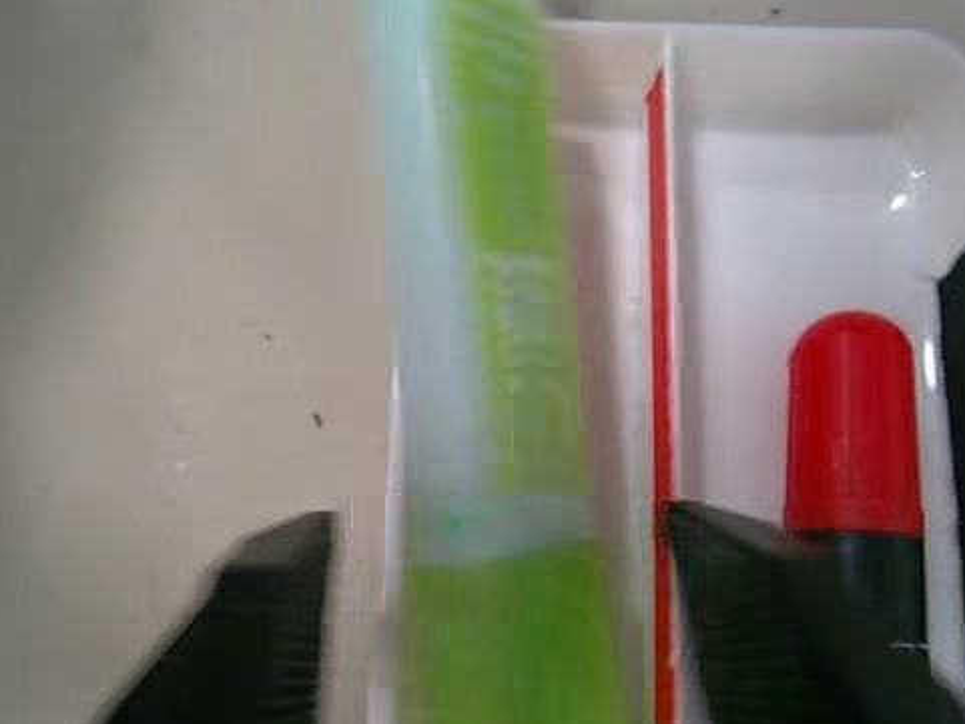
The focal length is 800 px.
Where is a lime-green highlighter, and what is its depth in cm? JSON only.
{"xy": [510, 622], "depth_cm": 10.1}
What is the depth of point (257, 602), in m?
0.075
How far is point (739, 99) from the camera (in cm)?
13.4
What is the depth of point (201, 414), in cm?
13.1
